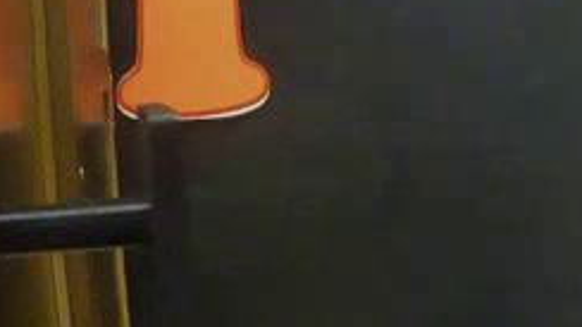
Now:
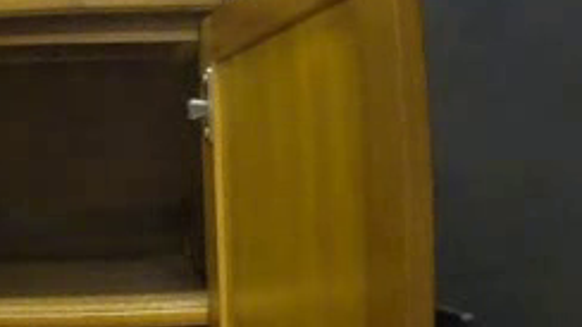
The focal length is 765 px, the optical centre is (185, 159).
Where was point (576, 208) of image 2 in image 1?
out of view
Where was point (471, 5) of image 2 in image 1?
out of view
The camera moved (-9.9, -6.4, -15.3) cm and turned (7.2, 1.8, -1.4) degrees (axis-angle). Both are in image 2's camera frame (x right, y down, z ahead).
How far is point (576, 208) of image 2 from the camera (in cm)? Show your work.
In image 1: out of view, so can't triangulate
Estimated depth ≈ 91.6 cm
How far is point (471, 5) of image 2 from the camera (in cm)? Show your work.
In image 1: out of view, so can't triangulate
Estimated depth ≈ 93.2 cm
